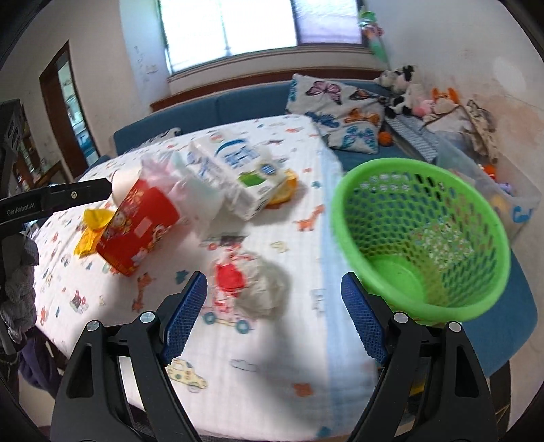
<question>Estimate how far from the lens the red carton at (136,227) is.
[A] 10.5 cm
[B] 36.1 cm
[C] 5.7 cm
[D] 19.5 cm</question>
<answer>D</answer>
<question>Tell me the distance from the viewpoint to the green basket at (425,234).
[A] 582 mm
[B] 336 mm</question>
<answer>B</answer>
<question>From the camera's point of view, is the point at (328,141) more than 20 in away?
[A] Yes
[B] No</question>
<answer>A</answer>
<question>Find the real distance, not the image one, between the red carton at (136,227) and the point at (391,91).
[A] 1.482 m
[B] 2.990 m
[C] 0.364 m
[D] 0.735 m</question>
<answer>A</answer>
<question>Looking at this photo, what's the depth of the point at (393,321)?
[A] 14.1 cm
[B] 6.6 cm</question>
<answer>B</answer>
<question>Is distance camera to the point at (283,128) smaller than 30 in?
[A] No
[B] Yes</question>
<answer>B</answer>
